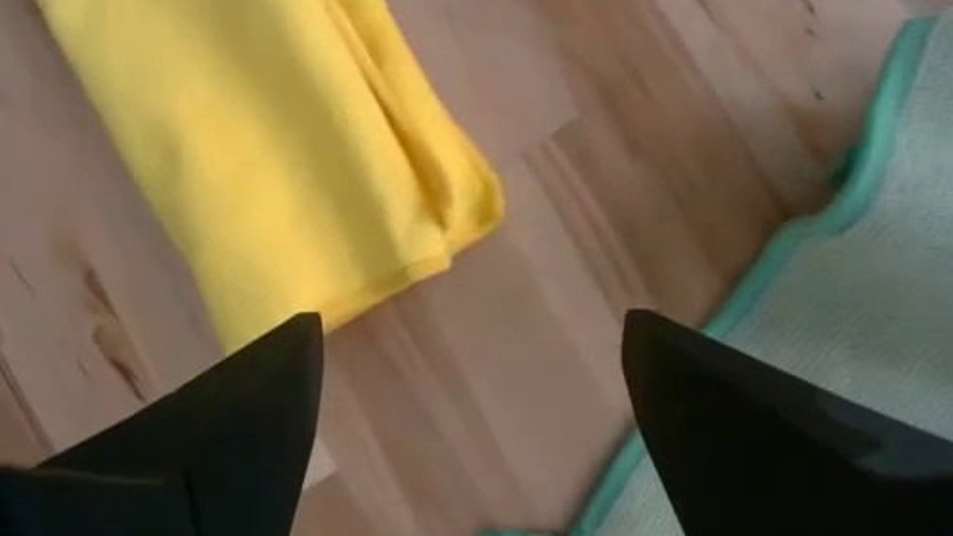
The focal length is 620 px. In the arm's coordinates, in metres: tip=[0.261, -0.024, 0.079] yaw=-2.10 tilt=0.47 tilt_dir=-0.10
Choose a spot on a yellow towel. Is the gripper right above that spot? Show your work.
Yellow towel: at (318, 182)
Going straight down, the gripper lands at: (511, 307)
Error right in the image ≈ -0.056 m
Error up in the image ≈ 0.039 m
Image right, in the arm's axes = (cos(yaw), sin(yaw)) = (cos(-2.10), sin(-2.10)) = (-0.505, -0.863)
Image up, in the arm's axes = (-sin(yaw), cos(yaw)) = (0.863, -0.505)
Move = error right × image right + error up × image up = -0.056 × (-0.505, -0.863) + 0.039 × (0.863, -0.505) = (0.062, 0.029) m
New position = tip + move = (0.261, -0.024) + (0.062, 0.029) = (0.323, 0.005) m
Length of the move = √(0.062² + 0.029²) = 0.068 m
Lined up (within 0.02 m)? 0.068 ≥ 0.02, so no
